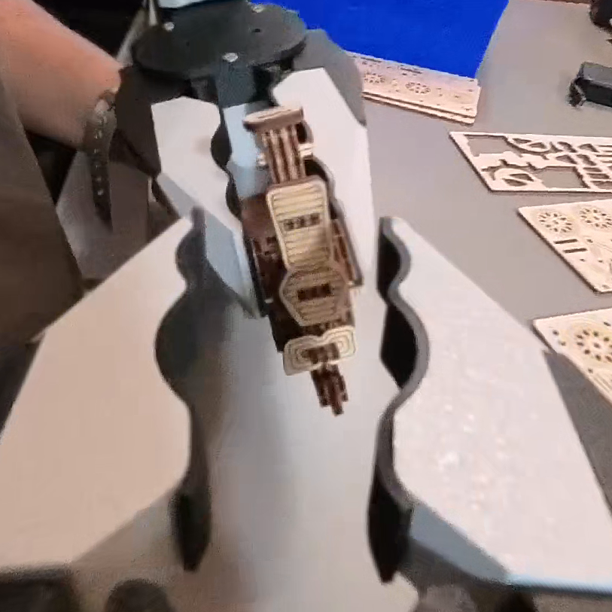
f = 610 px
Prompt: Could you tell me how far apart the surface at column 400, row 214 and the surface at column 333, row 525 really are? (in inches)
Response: 9.1in

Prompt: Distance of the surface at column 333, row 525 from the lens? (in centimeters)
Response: 24.4cm

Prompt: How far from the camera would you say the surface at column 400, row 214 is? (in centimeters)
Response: 41.2cm

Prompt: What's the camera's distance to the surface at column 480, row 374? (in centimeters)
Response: 8.9cm

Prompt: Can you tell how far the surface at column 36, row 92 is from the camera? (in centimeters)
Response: 36.9cm

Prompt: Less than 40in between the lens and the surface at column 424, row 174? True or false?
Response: true

